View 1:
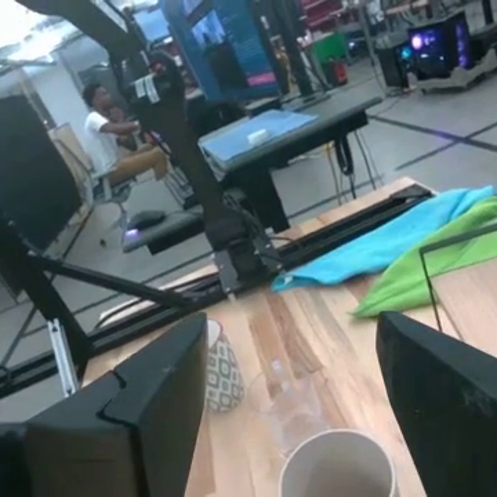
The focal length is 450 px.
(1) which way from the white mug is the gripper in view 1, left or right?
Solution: Left
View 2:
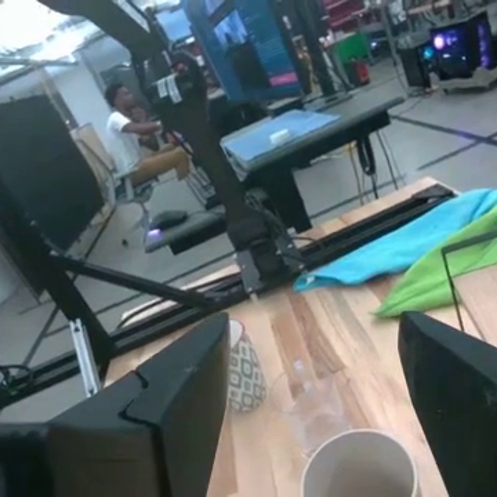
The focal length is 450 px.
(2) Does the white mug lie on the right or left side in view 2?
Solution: Right
